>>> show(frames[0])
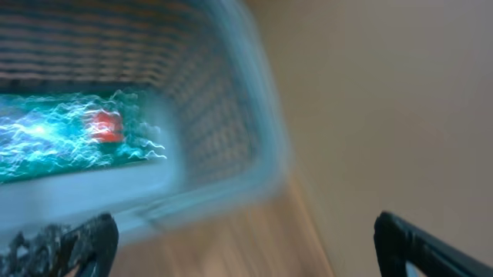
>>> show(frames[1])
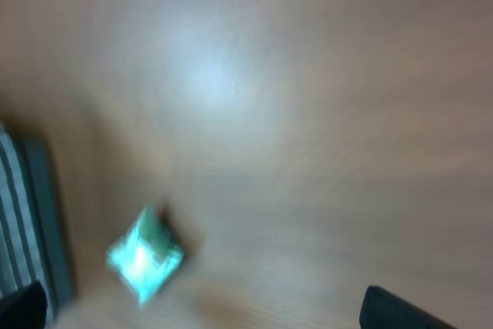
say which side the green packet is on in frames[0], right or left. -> left
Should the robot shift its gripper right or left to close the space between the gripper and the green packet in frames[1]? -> left
